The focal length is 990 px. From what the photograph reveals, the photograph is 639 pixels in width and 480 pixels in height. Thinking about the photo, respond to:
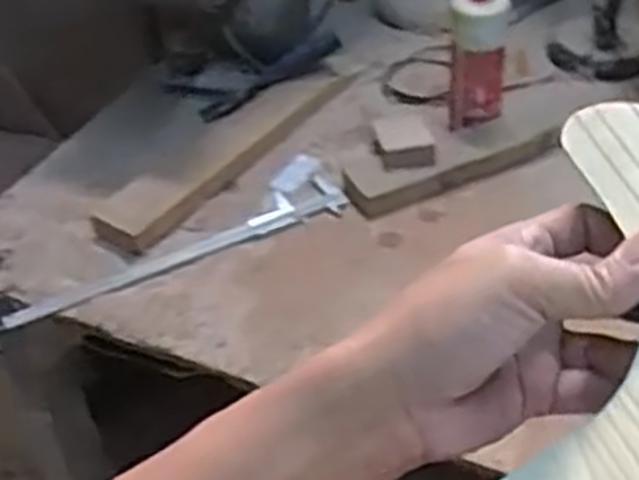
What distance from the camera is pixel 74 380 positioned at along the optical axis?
131.4 cm

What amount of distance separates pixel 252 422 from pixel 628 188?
177 millimetres

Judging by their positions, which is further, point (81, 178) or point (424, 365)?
point (81, 178)

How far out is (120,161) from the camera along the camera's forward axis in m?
1.258

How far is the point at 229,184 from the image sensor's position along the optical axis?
118.7cm

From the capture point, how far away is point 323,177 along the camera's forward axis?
46.62 inches

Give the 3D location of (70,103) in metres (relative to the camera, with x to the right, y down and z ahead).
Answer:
(-0.507, -0.279, 2.025)

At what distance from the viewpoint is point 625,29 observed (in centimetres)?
135.8

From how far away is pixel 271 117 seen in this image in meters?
1.277

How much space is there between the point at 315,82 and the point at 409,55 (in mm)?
151

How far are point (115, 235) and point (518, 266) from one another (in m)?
0.801

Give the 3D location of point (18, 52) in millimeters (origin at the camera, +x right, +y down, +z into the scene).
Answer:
(-598, -372, 1976)

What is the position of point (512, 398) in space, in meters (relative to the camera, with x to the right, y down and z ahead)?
(0.080, 0.066, 0.414)

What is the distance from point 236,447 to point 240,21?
97.8 cm

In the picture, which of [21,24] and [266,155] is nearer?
[266,155]

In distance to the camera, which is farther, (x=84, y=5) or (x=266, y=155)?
(x=84, y=5)

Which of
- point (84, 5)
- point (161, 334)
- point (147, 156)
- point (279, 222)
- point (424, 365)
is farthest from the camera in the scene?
point (84, 5)

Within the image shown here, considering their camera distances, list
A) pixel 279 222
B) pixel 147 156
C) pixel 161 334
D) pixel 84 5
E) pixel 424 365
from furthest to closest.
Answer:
1. pixel 84 5
2. pixel 147 156
3. pixel 279 222
4. pixel 161 334
5. pixel 424 365

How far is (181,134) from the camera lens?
1.285 m

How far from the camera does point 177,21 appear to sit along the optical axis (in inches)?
51.31

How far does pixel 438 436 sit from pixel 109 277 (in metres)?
0.749

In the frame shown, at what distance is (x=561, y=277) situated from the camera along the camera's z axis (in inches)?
14.47

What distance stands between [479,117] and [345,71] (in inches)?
8.78
